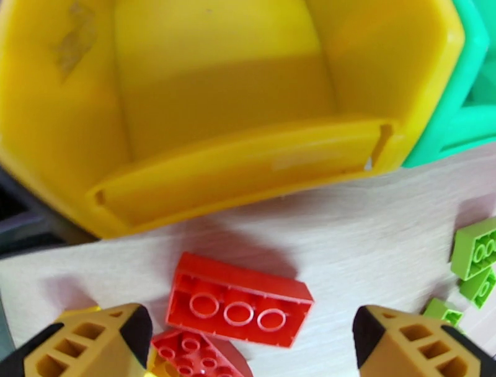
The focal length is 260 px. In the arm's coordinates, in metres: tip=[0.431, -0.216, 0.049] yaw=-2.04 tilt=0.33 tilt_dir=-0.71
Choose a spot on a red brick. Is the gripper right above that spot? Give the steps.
Red brick: at (242, 307)
Spot straight below the gripper: (252, 298)
Error right in the image ~ -0.005 m
Error up in the image ~ -0.006 m
Image right, in the arm's axes = (cos(yaw), sin(yaw)) = (cos(-2.04), sin(-2.04)) = (-0.452, -0.892)
Image up, in the arm's axes = (-sin(yaw), cos(yaw)) = (0.892, -0.452)
Move = error right * image right + error up * image up = -0.005 * (-0.452, -0.892) + (-0.006) * (0.892, -0.452) = (-0.003, 0.007) m
New position = tip + move = (0.431, -0.216) + (-0.003, 0.007) = (0.428, -0.209) m
Length of the move = sqrt((-0.003)**2 + 0.007**2) = 0.008 m
Lined up (within 0.02 m)? 0.008 < 0.02, so yes
